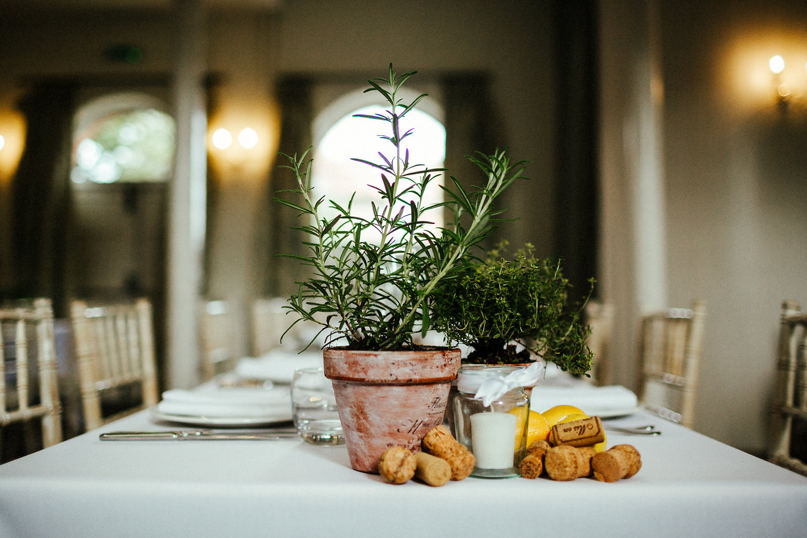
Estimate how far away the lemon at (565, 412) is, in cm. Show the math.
Edges: (541, 413), (588, 417)
Actual size: about 5.8 cm
Size in pixels = sqrt((588 - 541)^2 + (417 - 413)^2) = 47 px
Focal length: about 510 px
Depth = focal length * actual size / size in pixels = 510 * 5.8 / 47 = 62.9 cm
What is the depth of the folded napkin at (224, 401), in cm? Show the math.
Edges: (157, 404), (291, 408)
Actual size: about 20.4 cm
Size in pixels = sqrt((291 - 157)^2 + (408 - 404)^2) = 134 px
Depth = focal length * actual size / size in pixels = 510 * 20.4 / 134 = 77.6 cm
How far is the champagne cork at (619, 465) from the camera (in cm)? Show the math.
Edges: (592, 469), (640, 456)
Actual size: about 4.8 cm
Size in pixels = sqrt((640 - 592)^2 + (469 - 456)^2) = 50 px
Depth = focal length * actual size / size in pixels = 510 * 4.8 / 50 = 49.0 cm
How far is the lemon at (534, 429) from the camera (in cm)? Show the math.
Edges: (516, 407), (524, 448)
Actual size: about 4.7 cm
Size in pixels = sqrt((524 - 516)^2 + (448 - 407)^2) = 42 px
Depth = focal length * actual size / size in pixels = 510 * 4.7 / 42 = 57.1 cm
